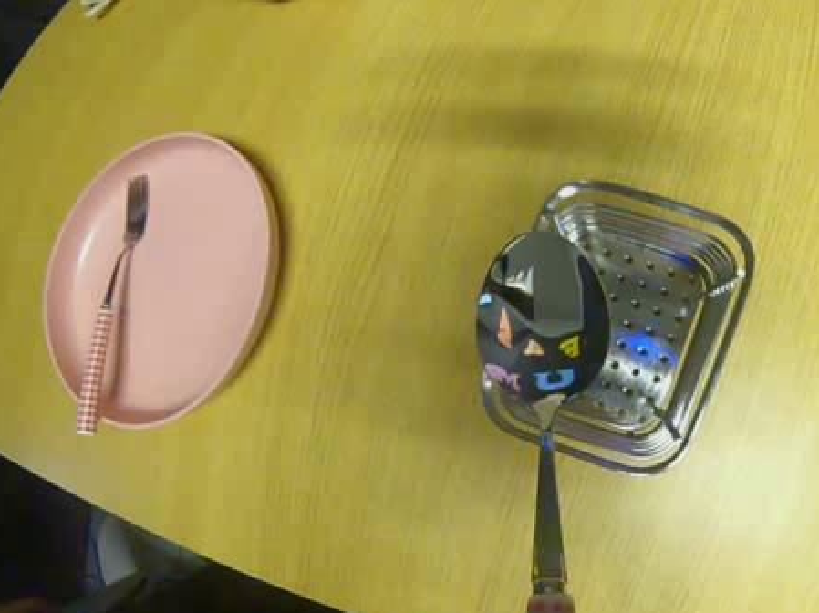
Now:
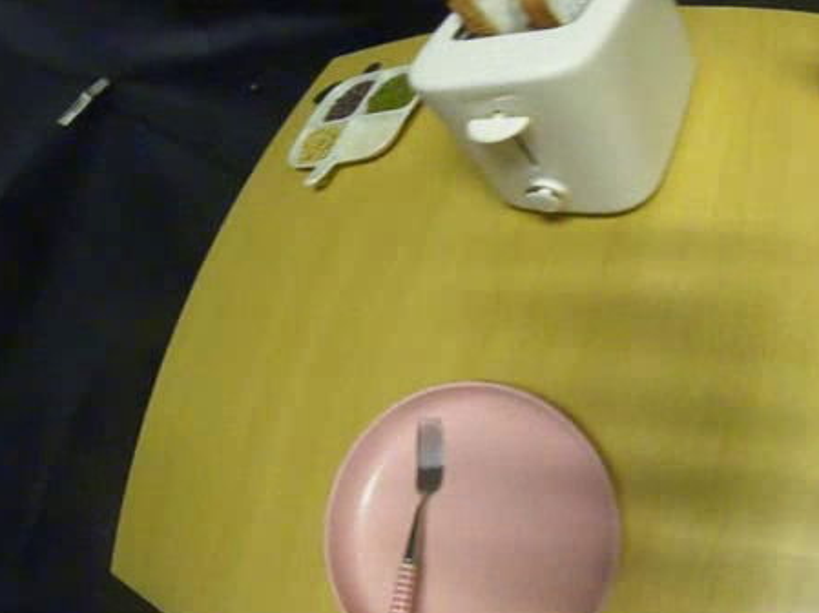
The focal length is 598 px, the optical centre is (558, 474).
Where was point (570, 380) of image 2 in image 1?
[262, 125]
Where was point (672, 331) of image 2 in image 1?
[362, 71]
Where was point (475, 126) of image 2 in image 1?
out of view
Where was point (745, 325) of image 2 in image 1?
[434, 60]
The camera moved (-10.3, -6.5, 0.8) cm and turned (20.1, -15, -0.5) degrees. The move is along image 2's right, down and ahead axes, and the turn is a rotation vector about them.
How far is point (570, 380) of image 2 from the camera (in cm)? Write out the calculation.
Same point in image 1: (262, 125)
Lens distortion: too large to triangulate
Depth: about 37.8 cm
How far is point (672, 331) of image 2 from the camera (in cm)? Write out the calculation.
Same point in image 1: (362, 71)
Lens distortion: too large to triangulate
Depth: about 36.0 cm
